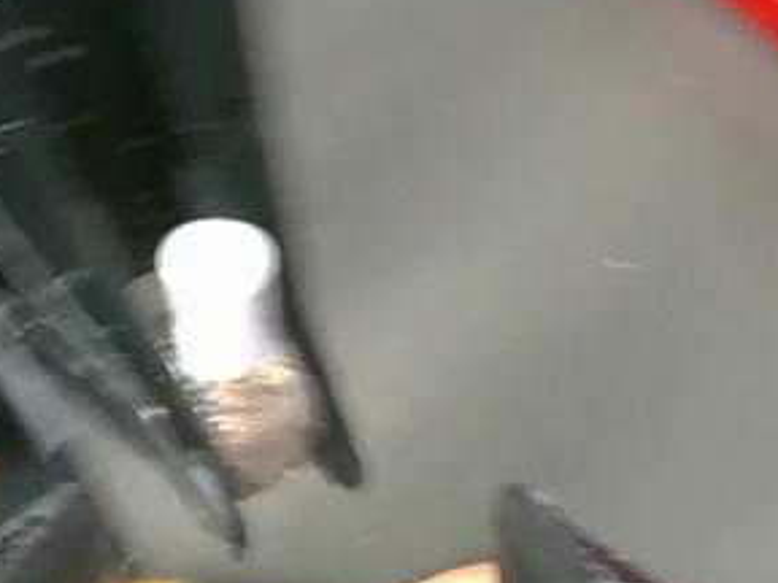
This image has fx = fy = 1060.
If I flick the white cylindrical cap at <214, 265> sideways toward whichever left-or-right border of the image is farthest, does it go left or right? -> right
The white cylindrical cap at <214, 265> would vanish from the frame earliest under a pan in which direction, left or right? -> right
